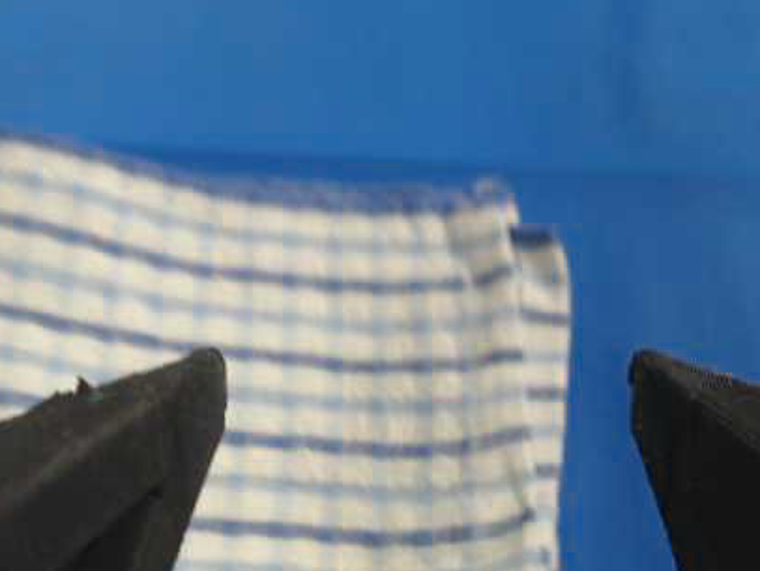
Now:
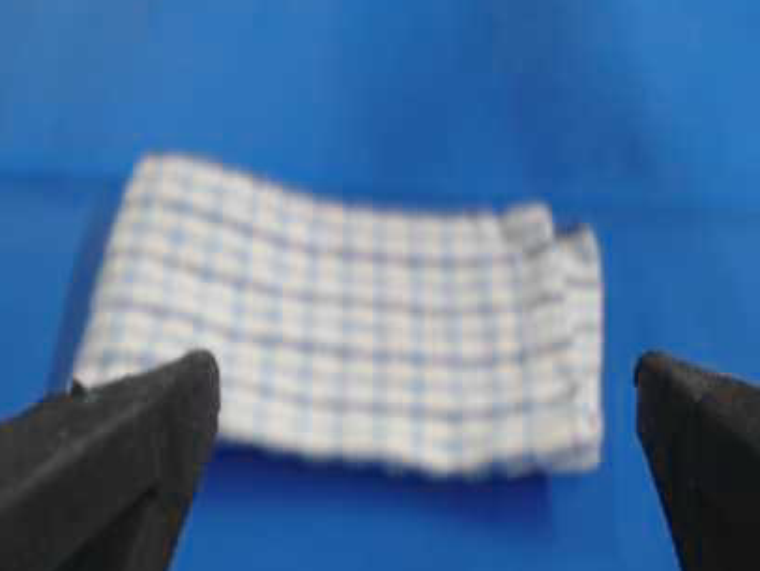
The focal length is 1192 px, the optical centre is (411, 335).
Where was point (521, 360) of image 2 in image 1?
[462, 449]
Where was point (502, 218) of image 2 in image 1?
[448, 211]
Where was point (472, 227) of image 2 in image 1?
[409, 226]
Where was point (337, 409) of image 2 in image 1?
[227, 530]
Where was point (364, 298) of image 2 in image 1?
[266, 344]
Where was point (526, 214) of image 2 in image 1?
[480, 210]
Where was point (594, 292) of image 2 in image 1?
[560, 332]
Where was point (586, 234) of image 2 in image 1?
[554, 246]
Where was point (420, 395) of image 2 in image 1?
[331, 508]
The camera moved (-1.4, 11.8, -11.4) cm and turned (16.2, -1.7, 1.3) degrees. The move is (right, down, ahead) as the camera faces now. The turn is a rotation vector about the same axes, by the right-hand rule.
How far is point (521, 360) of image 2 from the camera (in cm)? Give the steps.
Same point in image 1: (462, 449)
Lens distortion: small
Corrected for the turn = (462, 449) rotated by (-16.2, 1.7, -1.3) degrees = (509, 807)
Shift in y = 807 - 360 = 447 px
Pixels from centre = 807 - 335 = 472 px
Depth = (focal length · move down - pixels from centre · move ahead) / shift = (1192 · 11.8 - 472 · (-11.4)) / 447 = (14065.6 - (-5380.8)) / 447 = 19446.4 / 447 = 43.5 cm
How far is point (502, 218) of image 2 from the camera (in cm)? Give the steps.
Same point in image 1: (448, 211)
Lens distortion: small
Corrected for the turn = (448, 211) rotated by (-16.2, 1.7, -1.3) degrees = (485, 550)
Shift in y = 550 - 218 = 332 px
Pixels from centre = 550 - 335 = 215 px
Depth = (focal length · move down - pixels from centre · move ahead) / shift = (1192 · 11.8 - 215 · (-11.4)) / 332 = (14065.6 - (-2451)) / 332 = 16516.6 / 332 = 49.7 cm
